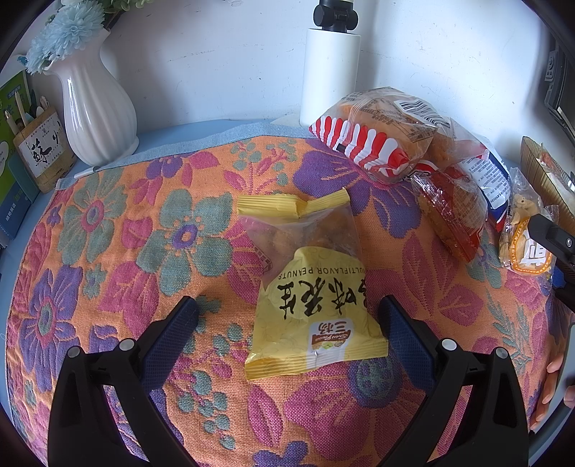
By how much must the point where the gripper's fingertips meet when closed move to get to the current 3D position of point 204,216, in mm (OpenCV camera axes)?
(-54, -48, 7)

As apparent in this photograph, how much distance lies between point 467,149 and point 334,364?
15.7 centimetres

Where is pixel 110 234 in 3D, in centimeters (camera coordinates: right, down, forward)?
(-13.5, -0.2, 12.9)

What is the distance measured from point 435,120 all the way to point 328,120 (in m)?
0.072

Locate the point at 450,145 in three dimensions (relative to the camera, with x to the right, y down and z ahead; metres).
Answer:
(0.100, -0.056, 0.099)

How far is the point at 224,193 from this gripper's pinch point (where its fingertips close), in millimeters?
79

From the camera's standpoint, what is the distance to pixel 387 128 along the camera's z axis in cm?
9.0

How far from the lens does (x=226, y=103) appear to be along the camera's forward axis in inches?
9.02

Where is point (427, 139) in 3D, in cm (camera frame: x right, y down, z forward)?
(7.2, -5.0, 9.0)

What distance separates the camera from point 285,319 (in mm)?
82

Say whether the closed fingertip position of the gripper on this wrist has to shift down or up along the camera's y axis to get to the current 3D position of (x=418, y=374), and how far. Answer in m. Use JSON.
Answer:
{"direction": "down", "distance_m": 0.018}

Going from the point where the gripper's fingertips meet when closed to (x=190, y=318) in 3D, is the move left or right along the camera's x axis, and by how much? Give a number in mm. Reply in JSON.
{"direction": "left", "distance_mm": 46}

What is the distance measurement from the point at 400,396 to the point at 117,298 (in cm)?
16.9

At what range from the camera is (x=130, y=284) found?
0.355 feet

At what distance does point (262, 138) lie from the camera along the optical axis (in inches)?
6.54

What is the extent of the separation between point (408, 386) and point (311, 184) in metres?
0.132

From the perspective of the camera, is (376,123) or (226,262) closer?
(376,123)

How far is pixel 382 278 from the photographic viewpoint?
0.114 metres

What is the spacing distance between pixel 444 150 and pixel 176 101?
0.286 meters

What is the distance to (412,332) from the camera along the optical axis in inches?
2.85

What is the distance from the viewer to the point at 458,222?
110 millimetres

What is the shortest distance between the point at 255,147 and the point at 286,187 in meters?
0.052

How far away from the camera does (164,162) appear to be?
0.555 ft

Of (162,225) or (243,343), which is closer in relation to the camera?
(243,343)

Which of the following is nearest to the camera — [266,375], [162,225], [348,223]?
[266,375]

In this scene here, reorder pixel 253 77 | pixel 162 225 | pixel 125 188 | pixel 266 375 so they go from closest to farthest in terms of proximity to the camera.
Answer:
pixel 266 375, pixel 162 225, pixel 125 188, pixel 253 77

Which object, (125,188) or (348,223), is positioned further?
(125,188)
